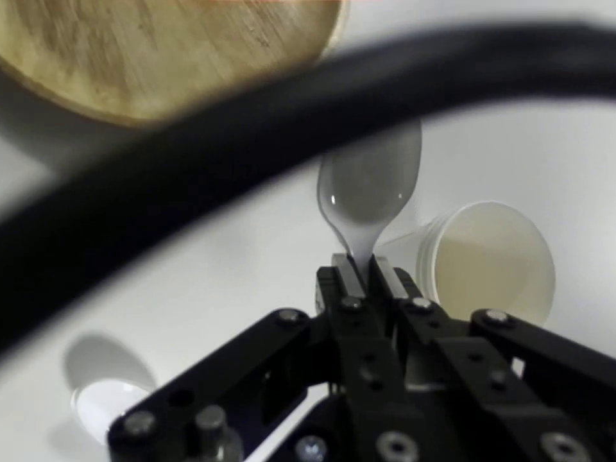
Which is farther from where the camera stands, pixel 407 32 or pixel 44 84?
pixel 407 32

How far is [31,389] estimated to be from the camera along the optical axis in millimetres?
234

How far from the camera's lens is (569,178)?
1.311 ft

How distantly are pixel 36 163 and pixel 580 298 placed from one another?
0.42m

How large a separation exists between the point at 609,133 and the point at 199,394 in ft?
1.53

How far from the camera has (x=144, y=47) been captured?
27.7 cm

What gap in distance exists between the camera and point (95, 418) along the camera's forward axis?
24.0cm

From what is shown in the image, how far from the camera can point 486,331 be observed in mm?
119

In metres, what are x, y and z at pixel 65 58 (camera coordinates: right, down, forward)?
(-0.149, -0.106, 0.259)

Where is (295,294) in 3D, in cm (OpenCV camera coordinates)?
(-0.9, 4.3, 29.6)

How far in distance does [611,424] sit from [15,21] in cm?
33.0

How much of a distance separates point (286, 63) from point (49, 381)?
9.88 inches

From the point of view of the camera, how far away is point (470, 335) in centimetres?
12.2

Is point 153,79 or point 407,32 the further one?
point 407,32

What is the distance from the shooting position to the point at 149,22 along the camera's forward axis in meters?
0.28

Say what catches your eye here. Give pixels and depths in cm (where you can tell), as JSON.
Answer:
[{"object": "white plastic spoon", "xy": [367, 187]}, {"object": "pale cup", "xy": [491, 262], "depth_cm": 26.5}, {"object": "wooden plate", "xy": [158, 57], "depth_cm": 27.9}]

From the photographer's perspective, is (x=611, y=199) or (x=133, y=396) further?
(x=611, y=199)

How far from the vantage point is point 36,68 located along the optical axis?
0.25 m
